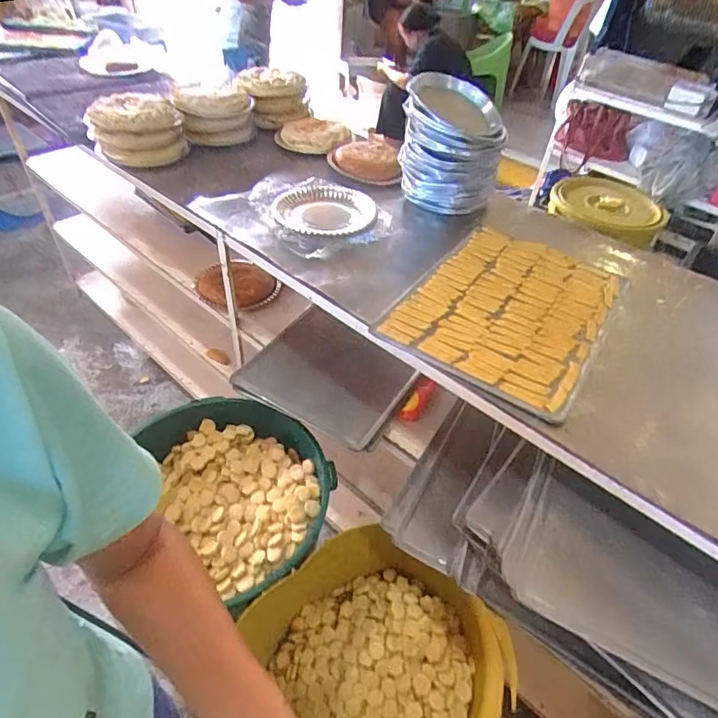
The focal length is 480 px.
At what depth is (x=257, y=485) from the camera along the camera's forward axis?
102.2cm

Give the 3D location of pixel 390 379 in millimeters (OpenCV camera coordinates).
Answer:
(68, 43, 1042)

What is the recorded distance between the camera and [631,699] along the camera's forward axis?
2.061ft

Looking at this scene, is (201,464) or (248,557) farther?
(201,464)

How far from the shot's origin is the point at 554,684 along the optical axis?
107.8 centimetres

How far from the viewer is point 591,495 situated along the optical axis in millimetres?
695

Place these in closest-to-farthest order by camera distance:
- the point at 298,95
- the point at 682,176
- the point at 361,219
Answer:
the point at 361,219, the point at 298,95, the point at 682,176

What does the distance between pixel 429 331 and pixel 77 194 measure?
1421mm

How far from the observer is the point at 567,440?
655mm

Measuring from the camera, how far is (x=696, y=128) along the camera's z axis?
1.769 meters

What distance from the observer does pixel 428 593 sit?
0.954 meters

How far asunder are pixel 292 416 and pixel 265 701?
0.664m

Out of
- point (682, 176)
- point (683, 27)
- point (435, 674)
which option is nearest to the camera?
point (435, 674)

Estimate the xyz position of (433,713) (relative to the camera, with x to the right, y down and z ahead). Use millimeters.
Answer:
(131, 618, 841)

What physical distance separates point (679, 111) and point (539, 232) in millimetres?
1155

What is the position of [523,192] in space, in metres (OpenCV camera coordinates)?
(0.880, -0.894, 2.579)

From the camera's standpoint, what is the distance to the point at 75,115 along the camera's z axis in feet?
4.419

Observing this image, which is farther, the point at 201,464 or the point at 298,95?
the point at 298,95

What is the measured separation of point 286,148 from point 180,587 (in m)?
1.255

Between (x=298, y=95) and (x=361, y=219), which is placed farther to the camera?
(x=298, y=95)

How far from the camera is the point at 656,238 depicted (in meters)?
1.920

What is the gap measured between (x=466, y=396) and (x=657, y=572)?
0.335 meters

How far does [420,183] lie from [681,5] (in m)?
1.745
